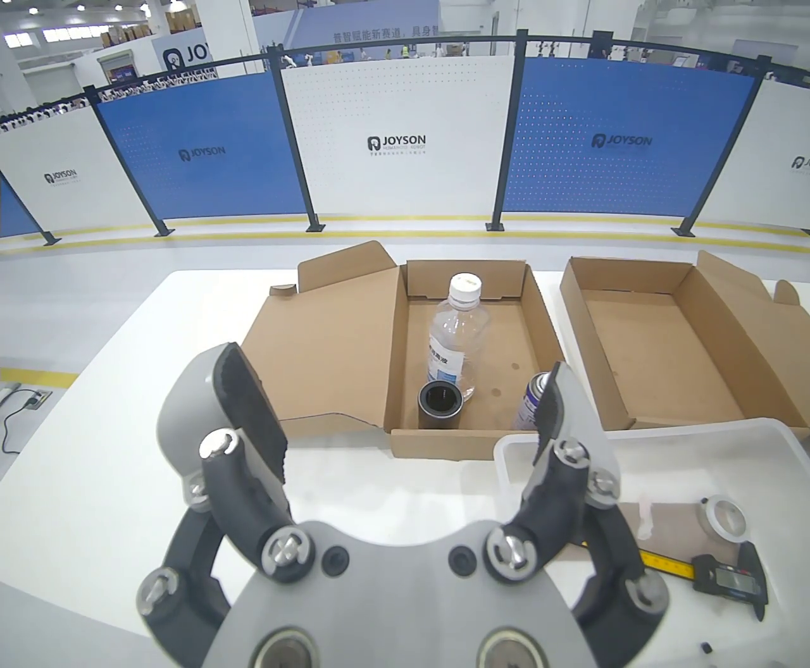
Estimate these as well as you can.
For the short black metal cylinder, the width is 5 cm.
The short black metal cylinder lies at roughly 35 cm from the camera.
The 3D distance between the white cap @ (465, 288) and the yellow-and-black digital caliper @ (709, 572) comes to 36 cm.
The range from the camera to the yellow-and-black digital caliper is 25 cm.
